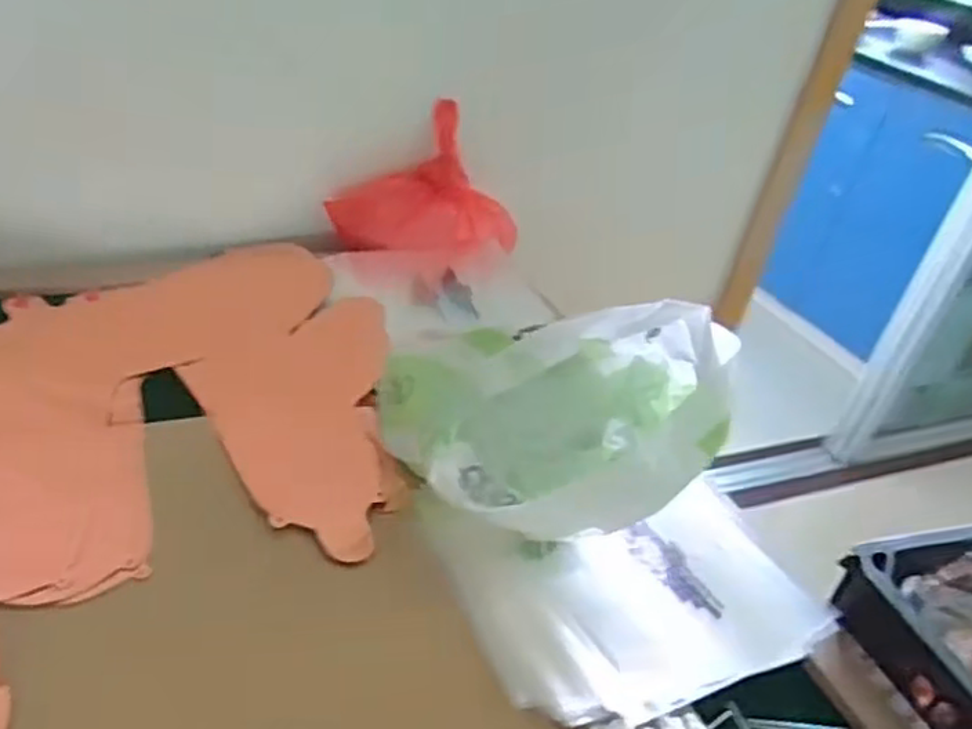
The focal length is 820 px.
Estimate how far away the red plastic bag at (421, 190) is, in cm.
99.1
